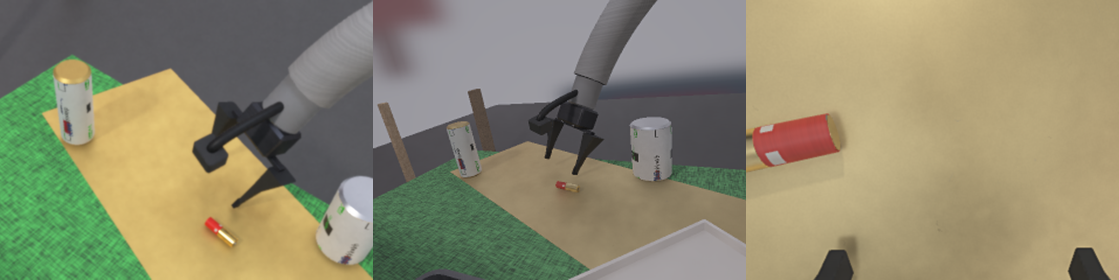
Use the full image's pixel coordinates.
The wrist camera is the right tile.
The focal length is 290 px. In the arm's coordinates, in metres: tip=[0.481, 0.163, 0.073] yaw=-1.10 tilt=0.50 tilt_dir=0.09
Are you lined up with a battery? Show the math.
Battery: pixel (751, 149)
Going straight down, the gripper lands at: (951, 243)
Error right in the picture ≈ -0.069 m
Error up in the picture ≈ 0.044 m
Picture right, in the arm's axes = (cos(yaw), sin(yaw)) = (cos(-1.10), sin(-1.10)) = (0.454, -0.891)
Picture up, in the arm's axes = (-sin(yaw), cos(yaw)) = (0.891, 0.454)
Move = error right * picture right + error up * picture up = -0.069 * (0.454, -0.891) + 0.044 * (0.891, 0.454) = (0.008, 0.081) m
Goal = tip + move = (0.481, 0.163) + (0.008, 0.081) = (0.489, 0.244) m
Distance to move = sqrt(0.008^2 + 0.081^2) = 0.081 m
Lined up (within 0.02 m)? 0.081 >= 0.02, so no
